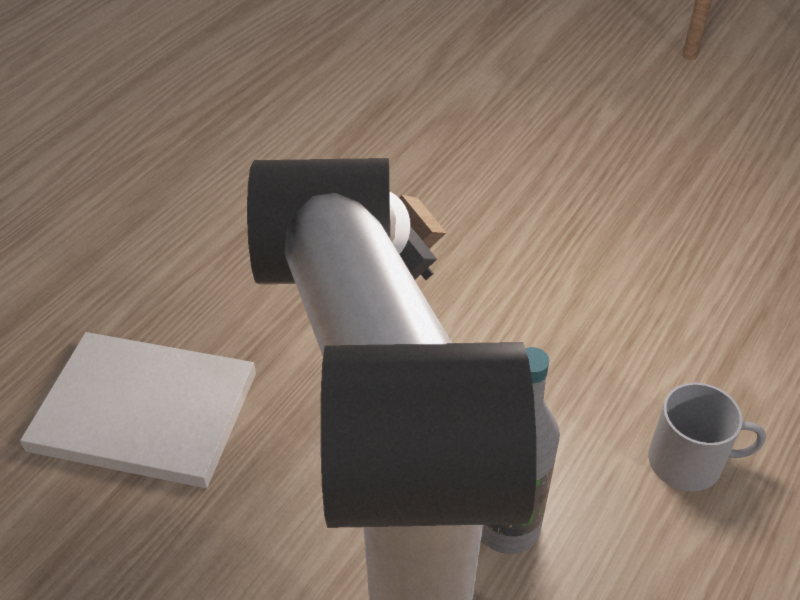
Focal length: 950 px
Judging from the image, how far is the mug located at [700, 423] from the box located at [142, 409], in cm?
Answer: 69.1 centimeters
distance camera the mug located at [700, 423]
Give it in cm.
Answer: About 116.2 centimeters from the camera.
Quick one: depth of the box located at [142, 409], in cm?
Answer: About 118.5 centimeters from the camera.
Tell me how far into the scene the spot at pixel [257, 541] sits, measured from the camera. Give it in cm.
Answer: The camera is 108.7 centimeters from the spot at pixel [257, 541].
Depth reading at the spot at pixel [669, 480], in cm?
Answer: 112.8 centimeters from the camera.
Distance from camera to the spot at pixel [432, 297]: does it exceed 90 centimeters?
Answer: yes
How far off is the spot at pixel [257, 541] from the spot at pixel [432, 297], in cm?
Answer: Around 43.5 centimeters, point to point.
